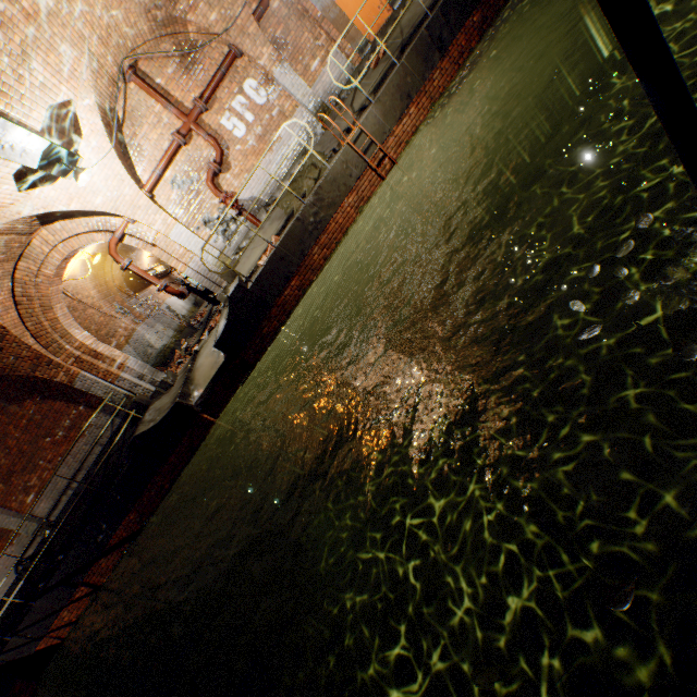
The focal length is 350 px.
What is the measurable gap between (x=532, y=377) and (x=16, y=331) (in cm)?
1234

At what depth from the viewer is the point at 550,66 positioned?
29.5 ft

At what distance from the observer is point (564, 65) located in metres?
9.09

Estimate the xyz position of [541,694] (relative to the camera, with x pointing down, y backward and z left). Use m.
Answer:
(4.55, -4.59, -2.55)

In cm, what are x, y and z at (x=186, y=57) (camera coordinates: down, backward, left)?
(-717, -858, 398)

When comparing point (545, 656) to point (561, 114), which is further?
point (561, 114)

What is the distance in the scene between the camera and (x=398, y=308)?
9.76 m

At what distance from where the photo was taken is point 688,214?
255 inches

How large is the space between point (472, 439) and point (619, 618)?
3.50m

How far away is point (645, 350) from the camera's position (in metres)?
5.88

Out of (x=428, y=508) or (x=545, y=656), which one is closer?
(x=545, y=656)

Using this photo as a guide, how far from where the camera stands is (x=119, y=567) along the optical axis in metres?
9.63

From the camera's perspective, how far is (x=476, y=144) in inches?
355

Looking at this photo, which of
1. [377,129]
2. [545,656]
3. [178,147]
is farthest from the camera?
[178,147]

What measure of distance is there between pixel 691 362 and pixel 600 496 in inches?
96.7

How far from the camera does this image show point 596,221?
26.0 feet

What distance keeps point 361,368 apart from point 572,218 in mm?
6426

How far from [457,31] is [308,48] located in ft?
12.6

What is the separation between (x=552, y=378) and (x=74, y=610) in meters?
13.6

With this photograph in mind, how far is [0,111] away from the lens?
203 inches

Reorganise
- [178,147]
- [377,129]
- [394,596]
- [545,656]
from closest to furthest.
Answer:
1. [545,656]
2. [394,596]
3. [377,129]
4. [178,147]

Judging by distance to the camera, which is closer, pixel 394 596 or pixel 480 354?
pixel 394 596

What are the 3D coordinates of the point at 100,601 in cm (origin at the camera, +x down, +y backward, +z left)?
(710, -977, 695)
